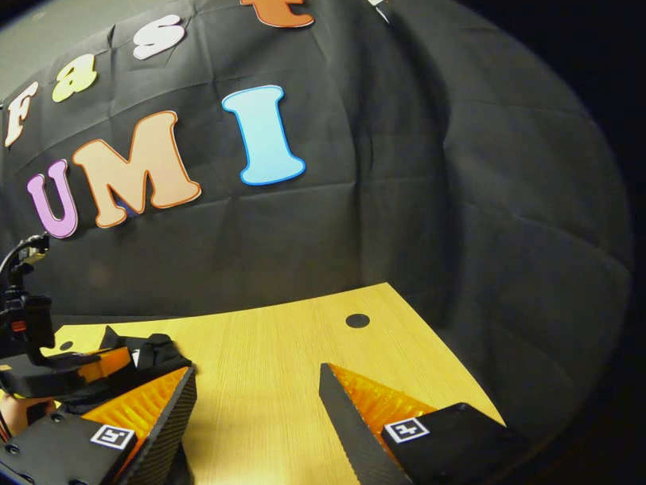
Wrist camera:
**Question:** depth of the spot at (x=341, y=459)
A) 22.3 cm
B) 40.6 cm
**Answer:** A

**Question:** Determine whether the spot at (x=141, y=182) is positioned at a distance of less than 30 cm from the camera.
A) Yes
B) No
**Answer:** B

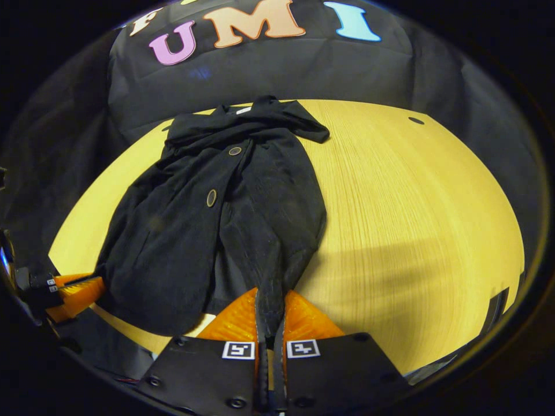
**Question:** depth of the spot at (x=211, y=145)
A) 29.6 cm
B) 49.6 cm
**Answer:** A

**Question:** Determine whether the spot at (x=273, y=226) is positioned at a distance of less than 30 cm from the camera.
A) Yes
B) No
**Answer:** A

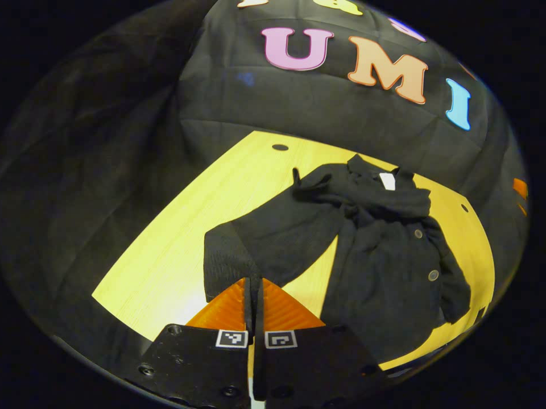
**Question:** depth of the spot at (x=125, y=161)
A) 42.2 cm
B) 23.5 cm
**Answer:** A

**Question:** Determine whether the spot at (x=219, y=112) is positioned at a distance of less than 200 cm from the camera.
A) No
B) Yes
**Answer:** B

